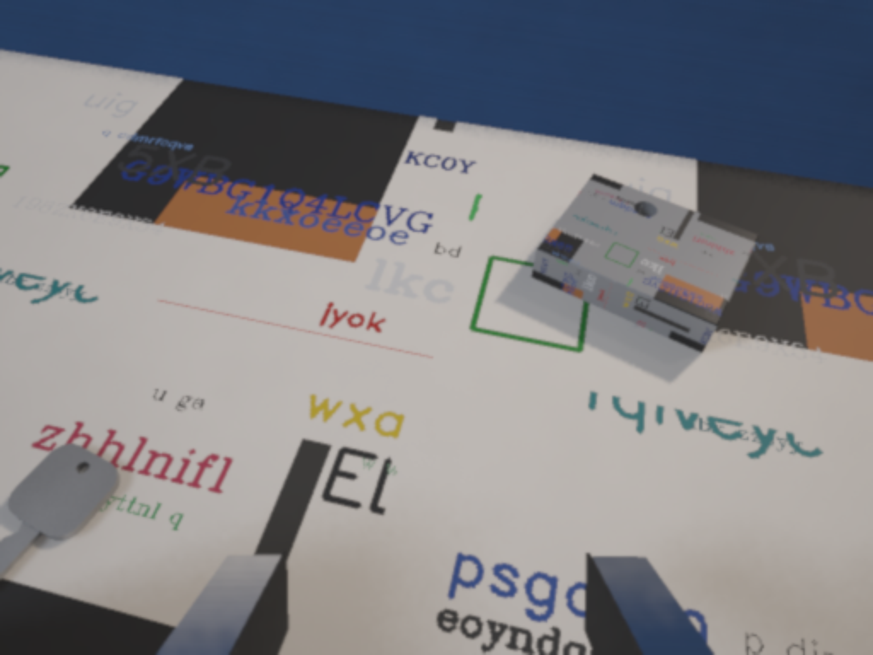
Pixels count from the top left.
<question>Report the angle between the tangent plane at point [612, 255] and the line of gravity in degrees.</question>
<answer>About 90 degrees.</answer>
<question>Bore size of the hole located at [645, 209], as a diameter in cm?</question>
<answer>About 0.9 centimetres.</answer>
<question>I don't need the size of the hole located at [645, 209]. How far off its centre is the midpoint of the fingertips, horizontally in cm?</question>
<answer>About 18.9 centimetres.</answer>
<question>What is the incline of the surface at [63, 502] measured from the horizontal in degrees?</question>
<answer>About 0 degrees.</answer>
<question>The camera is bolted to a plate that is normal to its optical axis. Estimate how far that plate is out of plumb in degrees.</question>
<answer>About 51 degrees.</answer>
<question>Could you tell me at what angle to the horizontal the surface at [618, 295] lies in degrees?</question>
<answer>About 90 degrees.</answer>
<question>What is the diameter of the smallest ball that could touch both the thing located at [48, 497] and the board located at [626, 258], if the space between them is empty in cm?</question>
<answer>About 16.3 centimetres.</answer>
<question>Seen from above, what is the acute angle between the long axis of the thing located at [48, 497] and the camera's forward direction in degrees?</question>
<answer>About 26 degrees.</answer>
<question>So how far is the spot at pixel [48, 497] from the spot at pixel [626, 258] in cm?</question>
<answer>About 21.1 centimetres.</answer>
